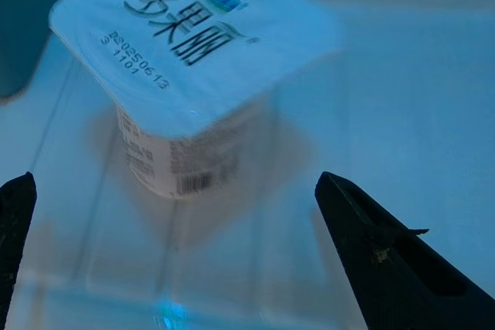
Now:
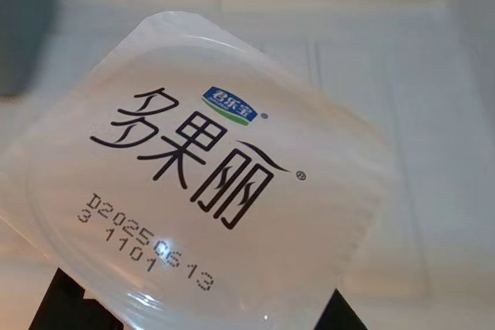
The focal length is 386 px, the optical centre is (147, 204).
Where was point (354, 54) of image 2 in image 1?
[381, 67]
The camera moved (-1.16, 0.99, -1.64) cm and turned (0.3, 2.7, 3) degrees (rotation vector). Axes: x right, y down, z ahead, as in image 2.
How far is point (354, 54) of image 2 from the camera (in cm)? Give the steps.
Match in image 1: (381, 67)
Lens distortion: small
Without the rotation = (381, 67) rotated by (-0.3, -2.7, -3) degrees = (349, 62)
Parallax in y = 62 - 54 = 8 px, too small to triangulate
Depth ≈ 20.4 cm
